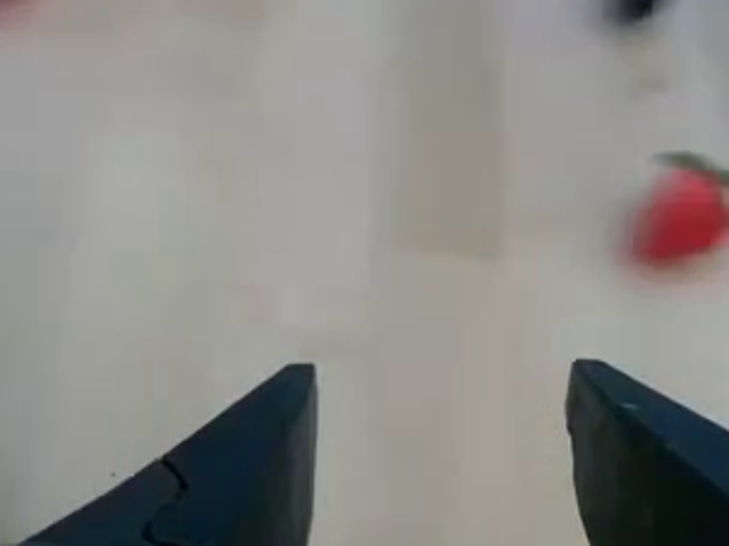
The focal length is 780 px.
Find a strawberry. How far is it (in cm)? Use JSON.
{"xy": [689, 219], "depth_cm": 26.4}
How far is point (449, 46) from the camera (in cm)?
31.0
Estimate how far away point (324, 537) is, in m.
0.223
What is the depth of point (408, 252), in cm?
26.8
